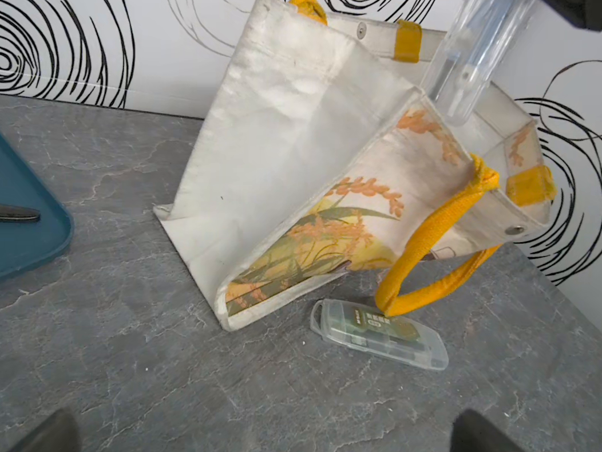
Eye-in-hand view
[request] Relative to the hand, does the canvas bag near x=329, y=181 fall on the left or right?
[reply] right
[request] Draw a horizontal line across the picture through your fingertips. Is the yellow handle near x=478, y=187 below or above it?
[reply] above
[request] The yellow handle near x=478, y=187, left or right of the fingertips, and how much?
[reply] right 14.2 cm
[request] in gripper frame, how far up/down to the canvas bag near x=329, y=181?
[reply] down 2.2 cm
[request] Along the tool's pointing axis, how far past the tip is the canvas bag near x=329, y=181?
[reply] around 18.6 cm
